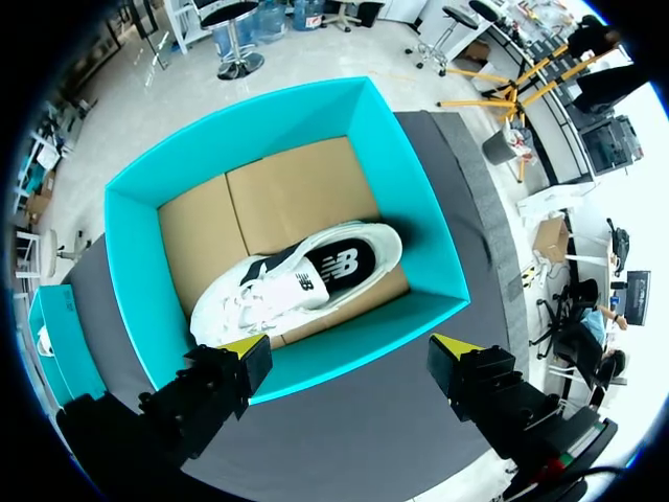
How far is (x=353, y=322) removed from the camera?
304 mm

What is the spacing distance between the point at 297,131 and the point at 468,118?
1.800 m

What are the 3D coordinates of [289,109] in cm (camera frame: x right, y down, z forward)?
(-7.5, -17.9, 21.5)

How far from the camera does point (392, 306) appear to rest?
0.997ft

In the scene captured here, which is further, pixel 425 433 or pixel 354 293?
pixel 425 433

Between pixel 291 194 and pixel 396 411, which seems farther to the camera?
pixel 396 411

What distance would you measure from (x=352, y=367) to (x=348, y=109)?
1.041ft

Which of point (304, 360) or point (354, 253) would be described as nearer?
point (304, 360)

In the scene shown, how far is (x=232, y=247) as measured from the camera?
289mm

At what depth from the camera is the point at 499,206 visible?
0.410 m

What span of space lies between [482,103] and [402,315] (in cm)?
181.4

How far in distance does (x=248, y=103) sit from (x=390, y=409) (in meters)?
0.510

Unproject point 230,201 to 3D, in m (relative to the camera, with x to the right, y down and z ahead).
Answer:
(-0.182, -0.085, 0.289)

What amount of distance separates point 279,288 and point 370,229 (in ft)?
0.371

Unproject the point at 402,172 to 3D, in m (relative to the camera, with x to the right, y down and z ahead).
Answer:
(0.060, -0.099, 0.237)

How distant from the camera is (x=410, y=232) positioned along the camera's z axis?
0.922 ft

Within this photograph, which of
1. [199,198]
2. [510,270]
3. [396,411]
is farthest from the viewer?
[510,270]

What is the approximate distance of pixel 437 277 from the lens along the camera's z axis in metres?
0.256

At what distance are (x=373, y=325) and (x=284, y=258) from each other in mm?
133

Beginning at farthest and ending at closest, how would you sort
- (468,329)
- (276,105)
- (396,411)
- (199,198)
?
(468,329) > (396,411) > (199,198) > (276,105)

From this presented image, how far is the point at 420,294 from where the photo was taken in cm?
30.3

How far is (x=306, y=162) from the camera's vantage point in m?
0.317

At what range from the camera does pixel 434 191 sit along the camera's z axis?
1.216 feet
